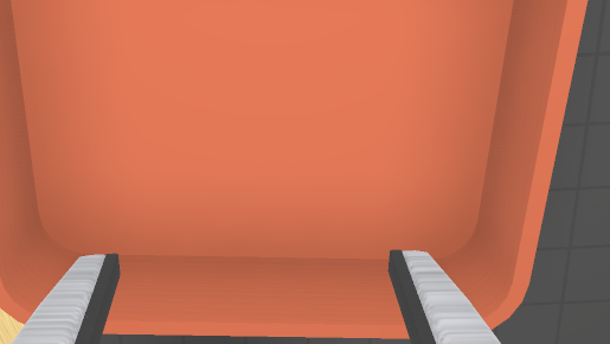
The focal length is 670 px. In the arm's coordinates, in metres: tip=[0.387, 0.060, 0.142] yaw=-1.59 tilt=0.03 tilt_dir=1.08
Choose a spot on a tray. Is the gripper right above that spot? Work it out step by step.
Tray: at (257, 85)
Going straight down, the gripper lands at: (261, 65)
Offset right in the picture ≈ -0.001 m
Offset up in the picture ≈ -0.008 m
Picture right, in the arm's axes = (cos(yaw), sin(yaw)) = (cos(-1.59), sin(-1.59)) = (-0.019, -1.000)
Picture up, in the arm's axes = (-sin(yaw), cos(yaw)) = (1.000, -0.019)
Move = offset right · picture right + offset up · picture up = -0.001 · (-0.019, -1.000) + (-0.008) · (1.000, -0.019) = (-0.008, 0.001) m
Target = tip + move = (0.387, 0.060) + (-0.008, 0.001) = (0.379, 0.061) m
Length of the move = √((-0.008)² + 0.001²) = 0.008 m
Lined up (within 0.02 m)? 0.008 < 0.02, so yes
